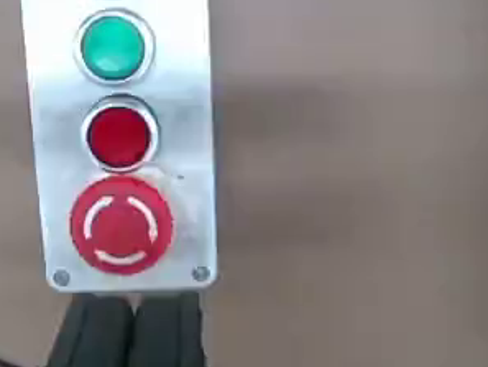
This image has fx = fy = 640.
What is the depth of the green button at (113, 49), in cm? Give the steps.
Physical size: about 2.3 cm
Opposite edges: (113, 15), (113, 79)
Size in the image = 79 - 15 = 64 px
Depth = focal length * physical size / size in the image = 640 * 2.3 / 64 = 23.0 cm
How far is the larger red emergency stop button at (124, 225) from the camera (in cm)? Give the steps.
Physical size: about 3.8 cm
Opposite edges: (71, 225), (173, 225)
Size in the image = 173 - 71 = 102 px
Depth = focal length * physical size / size in the image = 640 * 3.8 / 102 = 23.8 cm
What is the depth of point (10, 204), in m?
0.328
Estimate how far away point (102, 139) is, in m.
0.239
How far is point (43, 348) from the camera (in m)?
0.344
